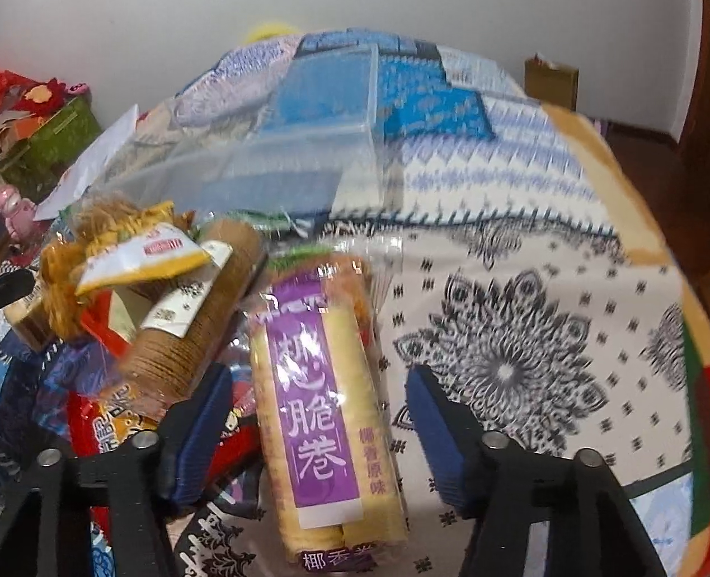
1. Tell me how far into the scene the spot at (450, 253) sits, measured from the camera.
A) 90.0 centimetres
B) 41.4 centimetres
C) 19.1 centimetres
C)
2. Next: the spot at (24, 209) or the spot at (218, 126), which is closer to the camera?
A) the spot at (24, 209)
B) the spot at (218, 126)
B)
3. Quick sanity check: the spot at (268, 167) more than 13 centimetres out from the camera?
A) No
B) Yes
B)
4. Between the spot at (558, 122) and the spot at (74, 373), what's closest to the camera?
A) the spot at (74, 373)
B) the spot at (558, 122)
A)
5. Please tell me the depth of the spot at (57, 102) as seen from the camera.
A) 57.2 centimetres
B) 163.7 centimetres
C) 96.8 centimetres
C)
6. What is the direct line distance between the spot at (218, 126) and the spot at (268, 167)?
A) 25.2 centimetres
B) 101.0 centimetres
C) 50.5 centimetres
A)
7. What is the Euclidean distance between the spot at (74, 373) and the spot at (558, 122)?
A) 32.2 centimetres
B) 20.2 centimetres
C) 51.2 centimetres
C)
